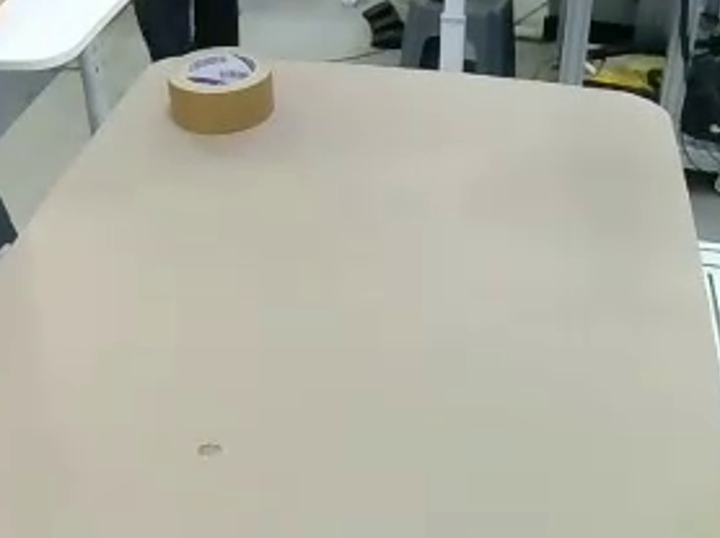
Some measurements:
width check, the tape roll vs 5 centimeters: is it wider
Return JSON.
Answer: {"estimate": true}
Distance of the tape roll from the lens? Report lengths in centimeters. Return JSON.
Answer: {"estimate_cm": 89.2}
